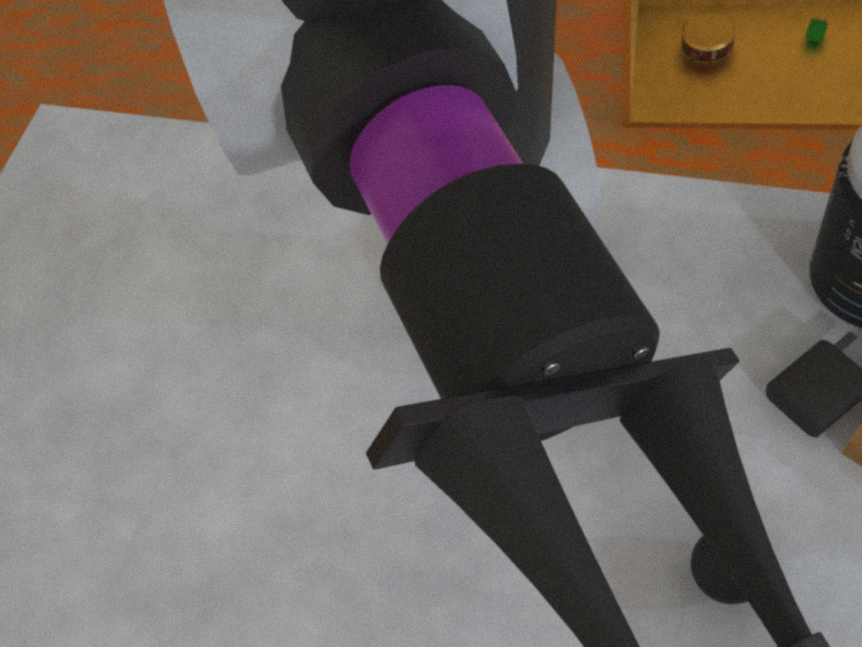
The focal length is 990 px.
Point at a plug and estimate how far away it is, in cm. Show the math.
Pixel: (818, 386)
Edges: (786, 415), (852, 360)
Size in pixels = √((852 - 786)² + (415 - 360)²) = 86 px
Real size ≈ 5.2 cm
Distance from the camera = focal length × real size / size in pixels = 990 × 5.2 / 86 = 59.9 cm
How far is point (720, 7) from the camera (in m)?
1.691
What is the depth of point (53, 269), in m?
0.773
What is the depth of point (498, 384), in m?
0.266
